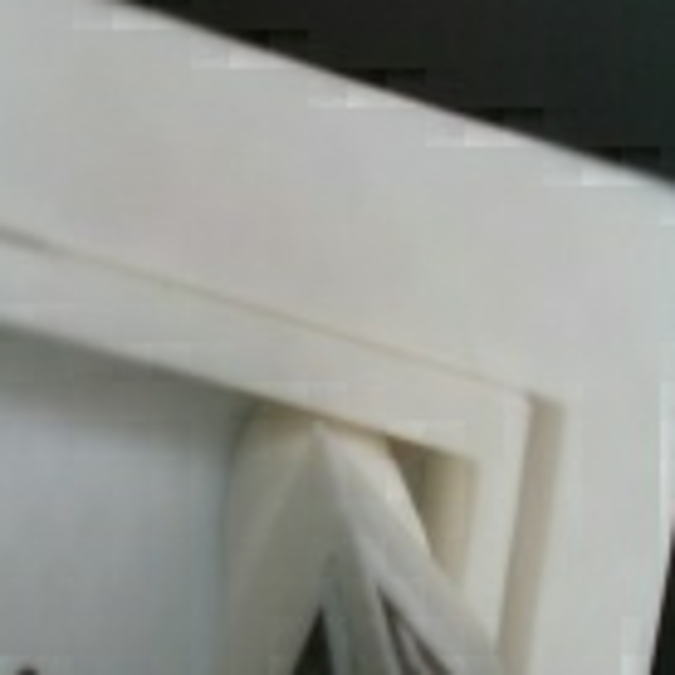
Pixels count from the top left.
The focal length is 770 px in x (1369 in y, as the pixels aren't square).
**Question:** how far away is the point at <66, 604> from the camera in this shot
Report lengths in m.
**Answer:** 0.13 m

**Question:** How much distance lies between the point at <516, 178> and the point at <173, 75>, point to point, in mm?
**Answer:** 48 mm

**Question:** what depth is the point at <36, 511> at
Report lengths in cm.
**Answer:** 13 cm

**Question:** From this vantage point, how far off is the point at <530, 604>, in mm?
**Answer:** 117 mm

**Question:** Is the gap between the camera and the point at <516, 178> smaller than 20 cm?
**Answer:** Yes

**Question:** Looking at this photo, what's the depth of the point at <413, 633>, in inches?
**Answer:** 3 in

